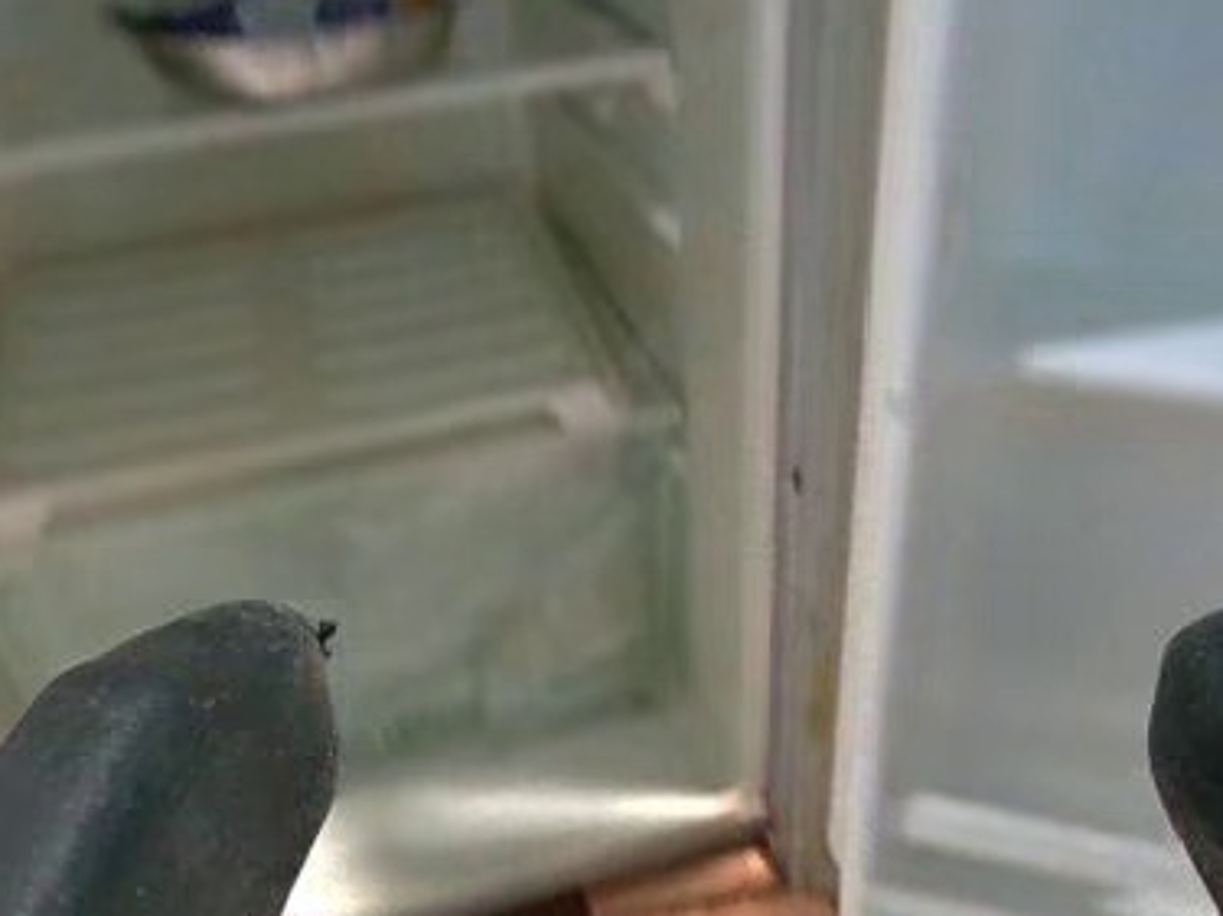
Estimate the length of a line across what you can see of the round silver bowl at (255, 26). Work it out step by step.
True size ≈ 13.3 cm
Edge pixels: (132, 42), (462, 1)
Size in pixels = √((462 - 132)² + (42 - 1)²) = 333 px
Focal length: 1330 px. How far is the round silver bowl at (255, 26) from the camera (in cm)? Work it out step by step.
Distance from the camera = focal length · true size / size in pixels = 1330 · 13.3 / 333 = 53.1 cm
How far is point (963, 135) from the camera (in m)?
0.388
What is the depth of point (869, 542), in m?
0.498
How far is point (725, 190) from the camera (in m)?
0.572
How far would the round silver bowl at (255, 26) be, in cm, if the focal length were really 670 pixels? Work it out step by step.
Distance from the camera = focal length · true size / size in pixels = 670 · 13.3 / 333 = 26.8 cm
